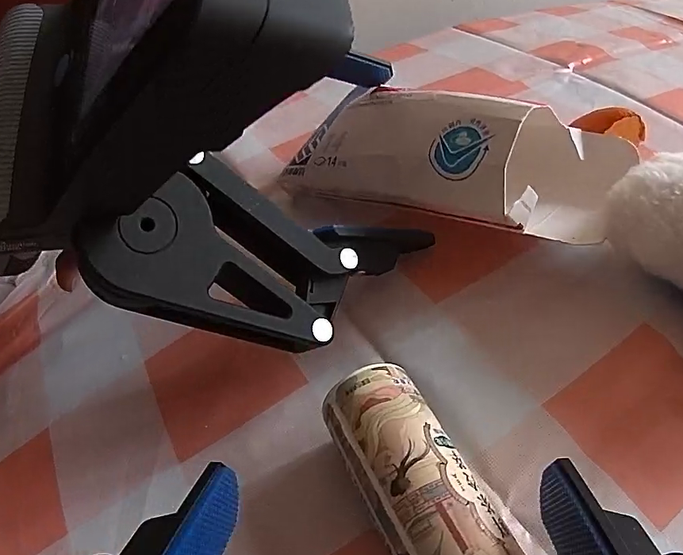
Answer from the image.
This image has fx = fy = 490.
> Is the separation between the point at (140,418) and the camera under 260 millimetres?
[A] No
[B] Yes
B
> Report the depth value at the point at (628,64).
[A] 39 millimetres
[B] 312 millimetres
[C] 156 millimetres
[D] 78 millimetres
B
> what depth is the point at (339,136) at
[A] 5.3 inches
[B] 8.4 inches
B
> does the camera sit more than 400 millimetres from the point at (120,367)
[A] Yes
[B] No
B
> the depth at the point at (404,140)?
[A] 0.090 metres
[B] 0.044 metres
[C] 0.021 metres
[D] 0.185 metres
D
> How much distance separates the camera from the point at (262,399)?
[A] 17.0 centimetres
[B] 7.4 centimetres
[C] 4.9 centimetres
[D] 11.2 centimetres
A
